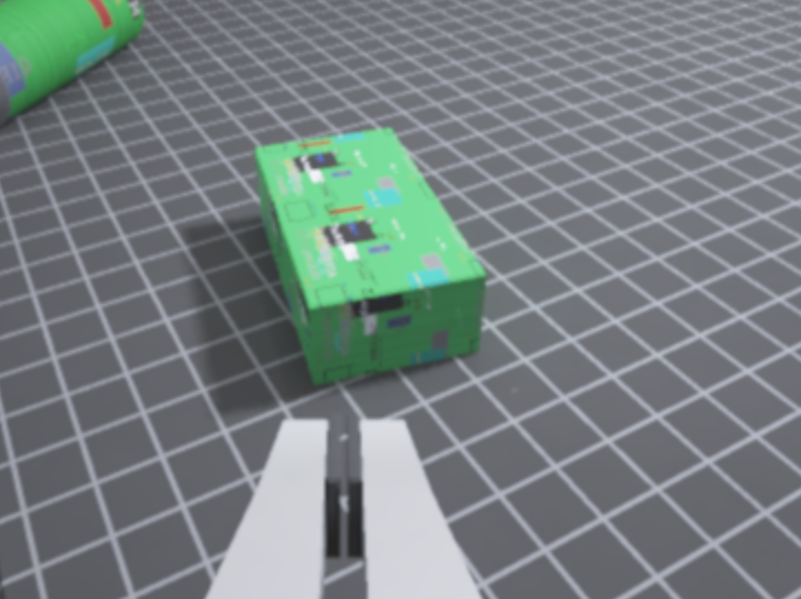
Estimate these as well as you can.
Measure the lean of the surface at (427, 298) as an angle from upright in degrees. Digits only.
1
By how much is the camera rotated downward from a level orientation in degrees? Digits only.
40
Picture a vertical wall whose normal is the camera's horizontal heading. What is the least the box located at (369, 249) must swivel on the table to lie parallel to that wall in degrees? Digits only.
72
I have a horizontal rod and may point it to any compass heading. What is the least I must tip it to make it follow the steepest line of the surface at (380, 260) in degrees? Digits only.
0
